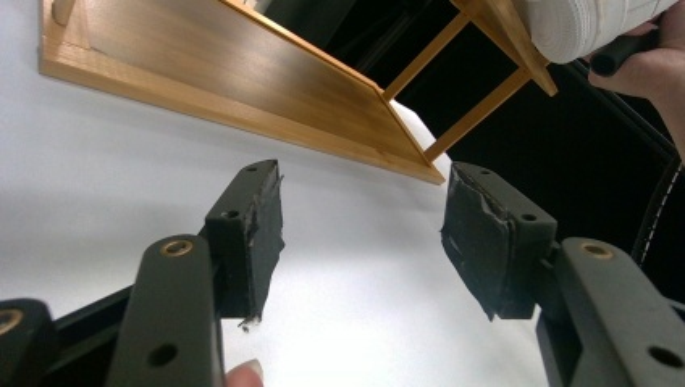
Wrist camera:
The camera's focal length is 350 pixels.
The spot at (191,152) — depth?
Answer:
Somewhere near 21.0 centimeters.
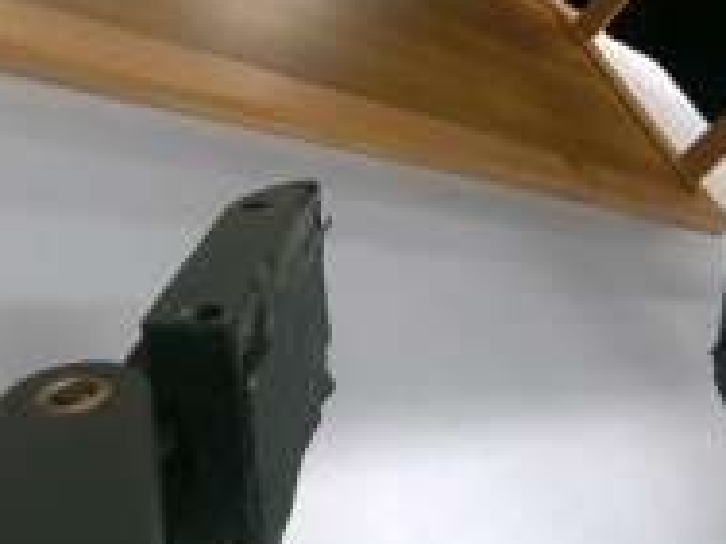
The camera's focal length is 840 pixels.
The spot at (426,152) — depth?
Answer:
Somewhere near 32.0 centimeters.
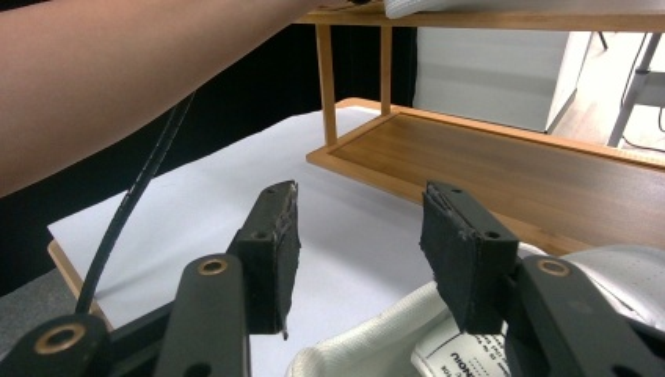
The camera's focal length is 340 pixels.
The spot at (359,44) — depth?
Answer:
Somewhere near 164.8 centimeters.
